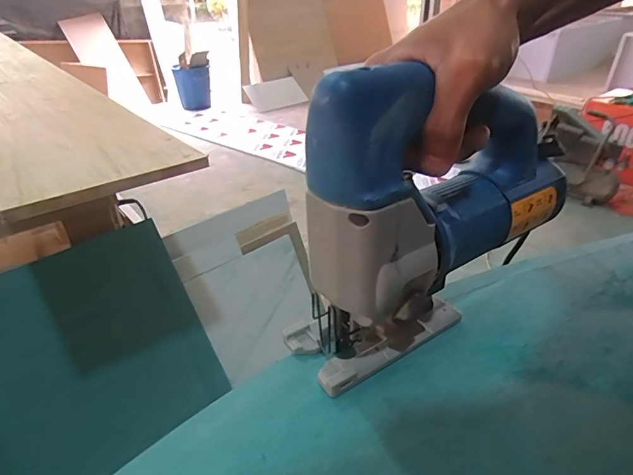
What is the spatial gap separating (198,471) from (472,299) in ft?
0.845

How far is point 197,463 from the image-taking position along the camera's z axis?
0.245 metres

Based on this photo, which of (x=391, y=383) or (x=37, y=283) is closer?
(x=391, y=383)

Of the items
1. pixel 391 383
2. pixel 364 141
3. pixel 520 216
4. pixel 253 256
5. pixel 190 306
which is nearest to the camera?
pixel 364 141

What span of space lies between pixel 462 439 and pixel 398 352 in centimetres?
7.5

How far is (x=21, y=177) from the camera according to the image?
0.574 metres

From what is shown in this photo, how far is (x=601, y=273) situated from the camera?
399 mm

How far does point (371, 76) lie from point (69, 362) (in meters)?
0.907

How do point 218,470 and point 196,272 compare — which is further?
point 196,272

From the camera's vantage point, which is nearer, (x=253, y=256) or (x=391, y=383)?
(x=391, y=383)

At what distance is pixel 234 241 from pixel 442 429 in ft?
3.194

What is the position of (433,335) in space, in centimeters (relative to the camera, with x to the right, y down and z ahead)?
(9.3, 7.8, 33.0)

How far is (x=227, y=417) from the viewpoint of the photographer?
0.271 metres

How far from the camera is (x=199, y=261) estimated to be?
43.27 inches

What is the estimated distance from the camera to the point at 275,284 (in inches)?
47.63

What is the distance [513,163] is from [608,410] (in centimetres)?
18.5

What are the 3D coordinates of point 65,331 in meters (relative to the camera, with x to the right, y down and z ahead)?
(-0.528, 0.197, 0.872)

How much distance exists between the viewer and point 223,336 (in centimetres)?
111.8

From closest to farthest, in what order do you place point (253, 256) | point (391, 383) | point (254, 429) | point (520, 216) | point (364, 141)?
1. point (364, 141)
2. point (254, 429)
3. point (391, 383)
4. point (520, 216)
5. point (253, 256)

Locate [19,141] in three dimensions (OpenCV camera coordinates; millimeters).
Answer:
(-487, -158, 680)

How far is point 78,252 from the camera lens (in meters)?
0.896

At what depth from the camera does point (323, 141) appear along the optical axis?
0.742 ft

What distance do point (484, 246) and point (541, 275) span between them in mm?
115
